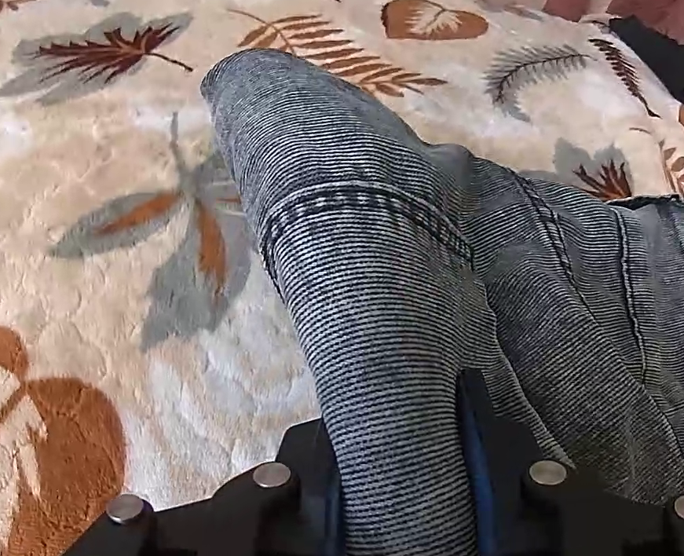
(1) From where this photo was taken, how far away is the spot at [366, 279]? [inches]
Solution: 4.0
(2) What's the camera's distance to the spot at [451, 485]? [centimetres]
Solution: 8.3
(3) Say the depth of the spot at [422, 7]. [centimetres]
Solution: 47.3
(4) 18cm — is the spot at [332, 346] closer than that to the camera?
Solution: yes
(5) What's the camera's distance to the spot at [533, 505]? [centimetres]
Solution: 7.0
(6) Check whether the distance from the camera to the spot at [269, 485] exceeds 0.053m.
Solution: yes
